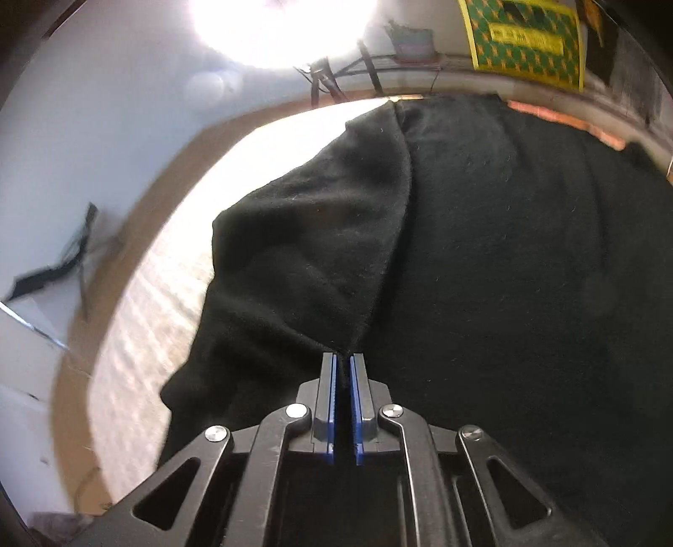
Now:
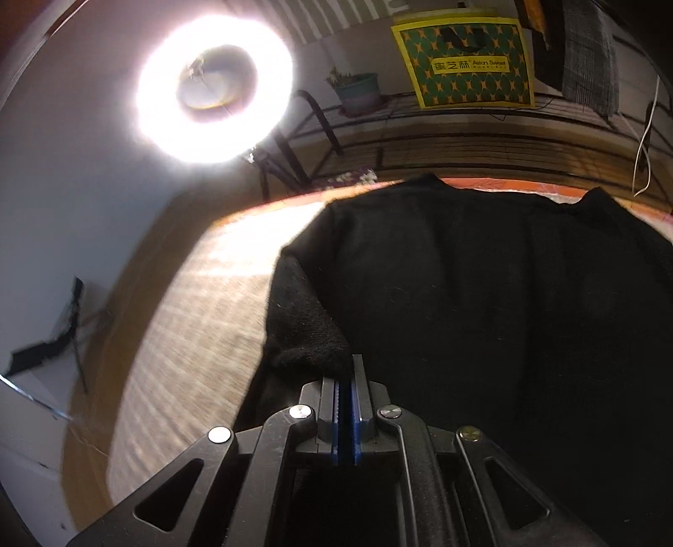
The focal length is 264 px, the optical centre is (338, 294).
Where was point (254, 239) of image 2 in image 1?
[307, 129]
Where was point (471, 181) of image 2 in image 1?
[529, 108]
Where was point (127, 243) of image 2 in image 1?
[147, 172]
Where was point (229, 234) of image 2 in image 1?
[277, 129]
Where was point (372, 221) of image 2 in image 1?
[442, 113]
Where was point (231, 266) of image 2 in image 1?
[280, 150]
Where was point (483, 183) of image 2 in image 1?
[541, 111]
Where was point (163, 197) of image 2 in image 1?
[190, 131]
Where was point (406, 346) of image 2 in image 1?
[490, 194]
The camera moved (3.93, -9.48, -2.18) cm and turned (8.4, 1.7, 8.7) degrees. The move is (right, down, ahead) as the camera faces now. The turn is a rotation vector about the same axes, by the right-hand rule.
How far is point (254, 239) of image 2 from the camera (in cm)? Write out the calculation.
Match in image 1: (307, 129)
Lens distortion: too large to triangulate
Estimated depth ≈ 37.0 cm
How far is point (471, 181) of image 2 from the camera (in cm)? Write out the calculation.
Match in image 1: (529, 108)
Lens distortion: too large to triangulate
Estimated depth ≈ 24.7 cm
